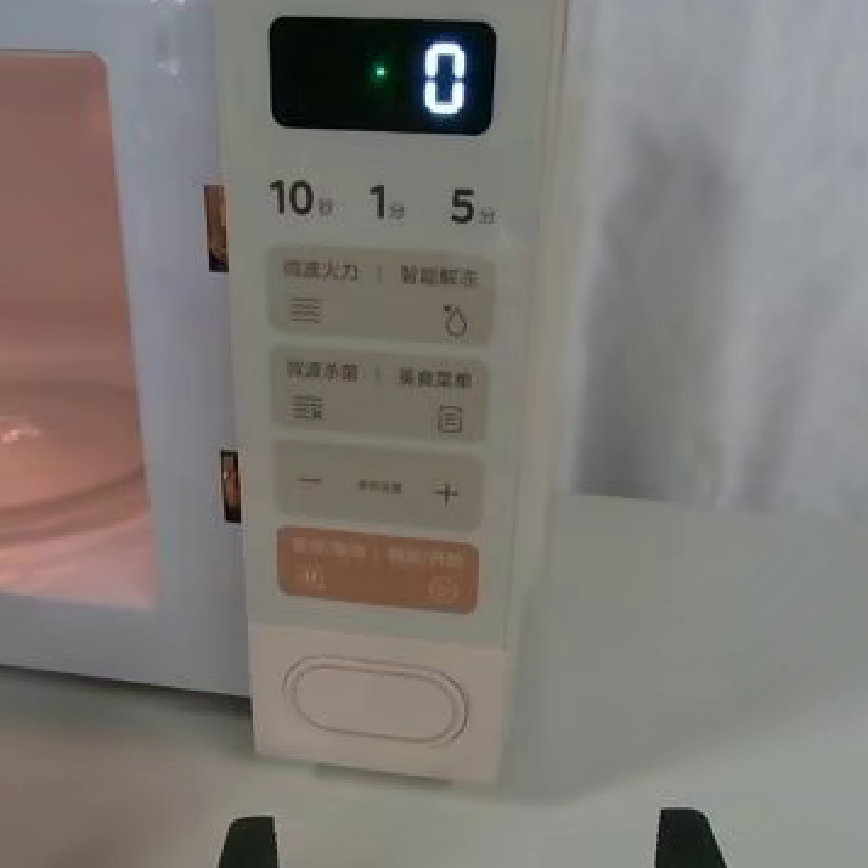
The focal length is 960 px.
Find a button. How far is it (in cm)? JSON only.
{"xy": [378, 703], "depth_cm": 29.7}
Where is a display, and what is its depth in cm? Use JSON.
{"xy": [387, 79], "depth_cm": 22.0}
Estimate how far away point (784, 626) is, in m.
0.422
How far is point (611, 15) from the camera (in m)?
0.527
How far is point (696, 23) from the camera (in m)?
0.521
